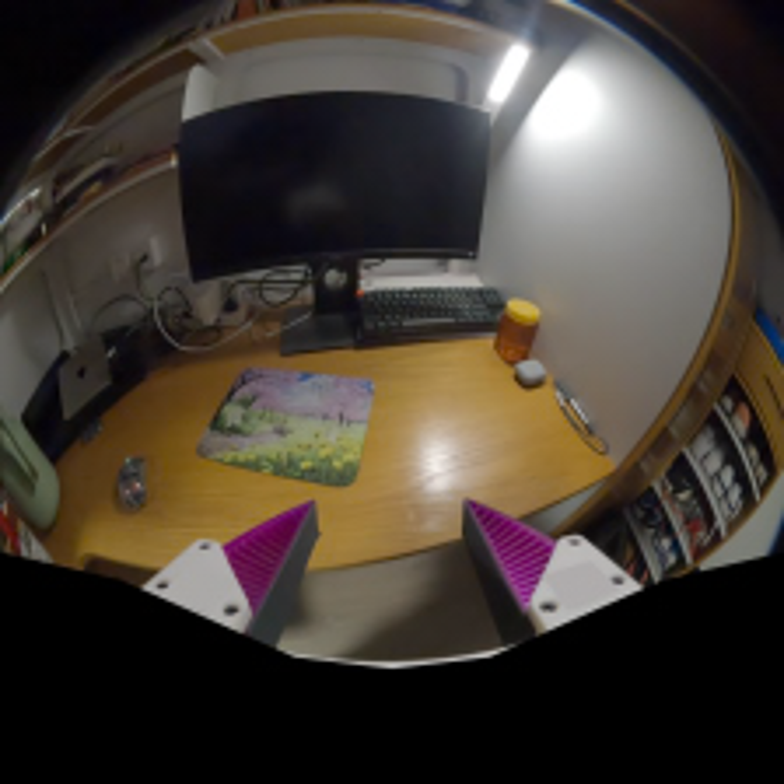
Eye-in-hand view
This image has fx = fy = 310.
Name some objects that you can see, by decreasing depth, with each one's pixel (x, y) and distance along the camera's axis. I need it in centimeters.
- black keyboard: [386, 316], 61.0 cm
- orange bottle yellow lid: [519, 309], 56.1 cm
- silver pen: [568, 400], 53.5 cm
- floral mouse pad: [299, 425], 46.4 cm
- black computer monitor: [330, 180], 40.5 cm

